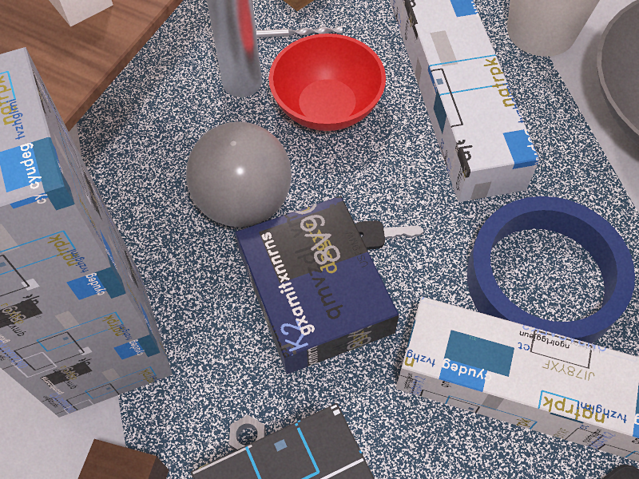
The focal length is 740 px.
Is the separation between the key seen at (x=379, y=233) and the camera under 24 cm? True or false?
false
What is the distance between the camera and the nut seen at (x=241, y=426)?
41.9 cm
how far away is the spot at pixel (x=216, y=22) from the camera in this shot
48.3 cm
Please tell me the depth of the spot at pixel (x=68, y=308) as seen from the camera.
33.1 cm
